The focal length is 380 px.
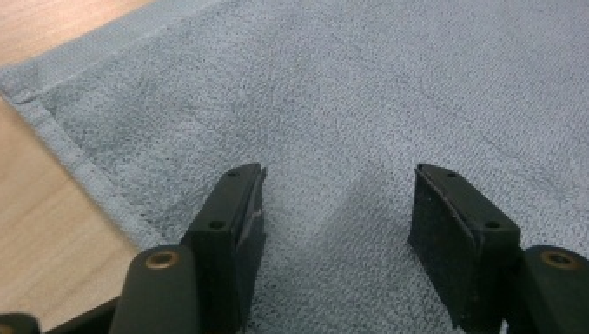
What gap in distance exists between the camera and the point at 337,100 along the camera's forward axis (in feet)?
0.436

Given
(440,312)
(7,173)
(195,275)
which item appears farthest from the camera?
(7,173)

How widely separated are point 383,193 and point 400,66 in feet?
0.228

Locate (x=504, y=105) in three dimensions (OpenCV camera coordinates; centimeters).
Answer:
(8.4, -2.5, 14.8)

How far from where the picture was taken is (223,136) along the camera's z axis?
111mm

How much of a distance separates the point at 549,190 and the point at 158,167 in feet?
0.397

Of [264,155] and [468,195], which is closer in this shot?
[468,195]

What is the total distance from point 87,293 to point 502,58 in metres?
0.182

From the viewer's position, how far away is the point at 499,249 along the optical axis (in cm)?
6.7

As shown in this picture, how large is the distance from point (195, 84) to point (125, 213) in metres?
0.050

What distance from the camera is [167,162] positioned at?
3.98 inches

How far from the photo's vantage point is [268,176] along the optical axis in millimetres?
105

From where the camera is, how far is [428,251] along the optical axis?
8.8 cm

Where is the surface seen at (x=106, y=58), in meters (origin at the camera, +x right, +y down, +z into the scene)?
(-0.062, -0.036, 0.126)

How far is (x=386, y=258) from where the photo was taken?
9.6cm

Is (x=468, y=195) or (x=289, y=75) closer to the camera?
(x=468, y=195)

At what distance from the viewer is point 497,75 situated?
160 millimetres

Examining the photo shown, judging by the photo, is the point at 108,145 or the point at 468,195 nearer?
the point at 468,195

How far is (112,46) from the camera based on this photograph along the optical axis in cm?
13.1

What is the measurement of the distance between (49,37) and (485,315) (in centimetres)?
16.4

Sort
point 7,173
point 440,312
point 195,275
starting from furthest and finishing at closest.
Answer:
1. point 7,173
2. point 440,312
3. point 195,275

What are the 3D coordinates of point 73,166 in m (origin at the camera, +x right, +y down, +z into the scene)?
(-0.058, 0.000, 0.099)

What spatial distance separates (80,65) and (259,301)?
0.309 ft
